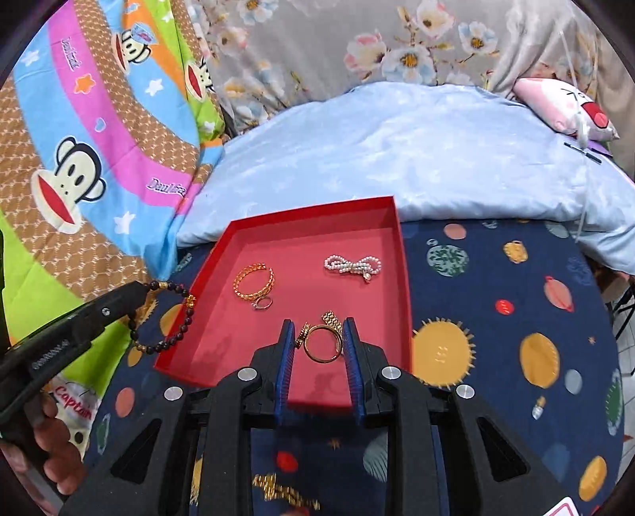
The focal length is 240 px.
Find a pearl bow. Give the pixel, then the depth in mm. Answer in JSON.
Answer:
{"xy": [353, 266], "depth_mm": 271}

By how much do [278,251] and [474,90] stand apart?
1.02m

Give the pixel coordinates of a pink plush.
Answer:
(564,107)

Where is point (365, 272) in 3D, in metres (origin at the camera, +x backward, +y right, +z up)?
(-0.265, 0.051, -0.005)

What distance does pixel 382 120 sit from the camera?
581 mm

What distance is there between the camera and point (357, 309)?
248mm

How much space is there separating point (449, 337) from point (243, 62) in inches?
45.44

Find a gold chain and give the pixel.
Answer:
[278, 492]

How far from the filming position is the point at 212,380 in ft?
0.74

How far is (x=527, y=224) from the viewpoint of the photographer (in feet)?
0.84

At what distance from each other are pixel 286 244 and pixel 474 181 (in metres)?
0.30

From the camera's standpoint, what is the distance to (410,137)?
45.7 centimetres

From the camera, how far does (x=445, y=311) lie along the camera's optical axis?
21.5 centimetres

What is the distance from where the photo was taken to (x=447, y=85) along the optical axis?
2.255 feet

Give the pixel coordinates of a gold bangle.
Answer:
(254, 284)

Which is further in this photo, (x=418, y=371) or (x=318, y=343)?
(x=318, y=343)

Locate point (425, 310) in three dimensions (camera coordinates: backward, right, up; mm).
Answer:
(-224, 105, -43)

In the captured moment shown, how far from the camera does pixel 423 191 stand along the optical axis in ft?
1.00

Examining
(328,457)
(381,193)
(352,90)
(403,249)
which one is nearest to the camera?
(328,457)

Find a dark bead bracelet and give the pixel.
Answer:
(171, 318)

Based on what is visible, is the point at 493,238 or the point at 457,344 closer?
the point at 457,344

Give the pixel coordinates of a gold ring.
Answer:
(322, 343)

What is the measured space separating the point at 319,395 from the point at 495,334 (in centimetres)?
17.4
